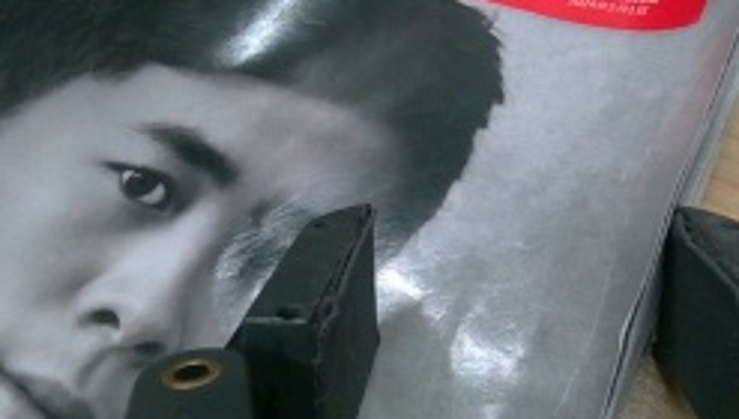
Prompt: What is the distance between the camera and the point at <710, 91> (inches)?
Response: 4.2 inches.

Prompt: Which of the point at <282, 124> or the point at <704, 339> is the shorter distance from the camera?
Response: The point at <704, 339>.

Prompt: Range to the point at <249, 73> (inches)?
Response: 5.5 inches.

Prompt: The point at <704, 339> from the point at <195, 384>, distance (inches)?
Response: 2.3 inches.

Prompt: Tell me how far into the scene the point at <438, 160> sits, measured from the camera. Use inches.
Response: 4.4 inches.

